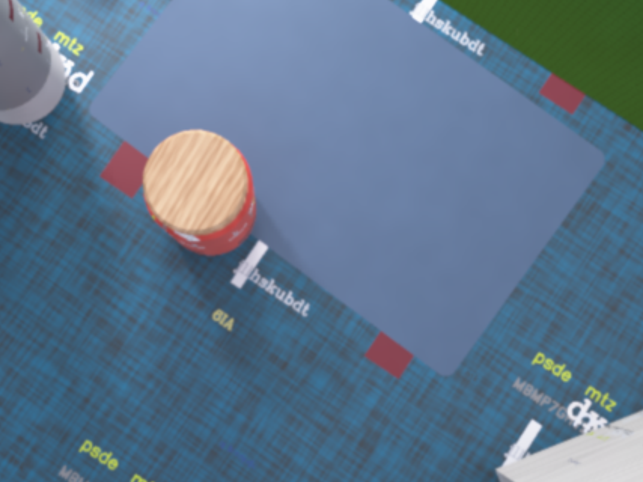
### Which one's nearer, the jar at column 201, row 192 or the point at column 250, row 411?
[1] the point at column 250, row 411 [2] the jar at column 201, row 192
[2] the jar at column 201, row 192

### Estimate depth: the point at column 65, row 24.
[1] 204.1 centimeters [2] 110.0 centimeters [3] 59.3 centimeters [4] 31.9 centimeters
[3] 59.3 centimeters

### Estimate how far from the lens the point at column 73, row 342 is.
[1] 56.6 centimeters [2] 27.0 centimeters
[1] 56.6 centimeters

